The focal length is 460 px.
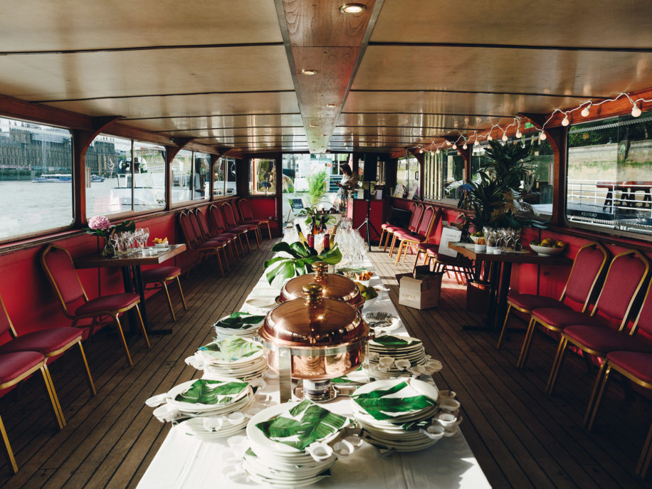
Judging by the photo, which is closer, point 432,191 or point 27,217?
point 27,217

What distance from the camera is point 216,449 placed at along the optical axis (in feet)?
4.36

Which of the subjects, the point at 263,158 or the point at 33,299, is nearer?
the point at 33,299

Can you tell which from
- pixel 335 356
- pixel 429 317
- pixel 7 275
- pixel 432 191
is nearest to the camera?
pixel 335 356

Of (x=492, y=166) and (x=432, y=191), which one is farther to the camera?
(x=432, y=191)

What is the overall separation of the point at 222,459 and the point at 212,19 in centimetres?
179

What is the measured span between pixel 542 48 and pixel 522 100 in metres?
1.89

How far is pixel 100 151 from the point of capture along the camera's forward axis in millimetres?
5824

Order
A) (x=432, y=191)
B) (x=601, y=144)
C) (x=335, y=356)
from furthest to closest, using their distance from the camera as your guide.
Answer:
1. (x=432, y=191)
2. (x=601, y=144)
3. (x=335, y=356)

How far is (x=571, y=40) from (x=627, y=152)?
240 cm

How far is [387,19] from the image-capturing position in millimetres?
2047

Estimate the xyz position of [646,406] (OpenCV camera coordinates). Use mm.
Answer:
(2381, 1205, 3450)

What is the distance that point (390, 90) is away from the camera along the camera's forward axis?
12.4 ft

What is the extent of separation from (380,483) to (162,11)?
1.94 m

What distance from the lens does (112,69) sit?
293 cm

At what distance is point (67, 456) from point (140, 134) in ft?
16.5

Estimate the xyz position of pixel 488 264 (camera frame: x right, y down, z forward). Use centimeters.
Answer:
(233, 29, 664)

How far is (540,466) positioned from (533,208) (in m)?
3.88

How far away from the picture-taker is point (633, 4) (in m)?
1.86

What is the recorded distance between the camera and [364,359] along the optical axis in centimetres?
145

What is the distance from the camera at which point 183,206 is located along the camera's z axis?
8.87 meters

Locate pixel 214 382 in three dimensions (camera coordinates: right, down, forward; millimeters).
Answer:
(-386, 479, 1592)

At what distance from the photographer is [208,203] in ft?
33.7
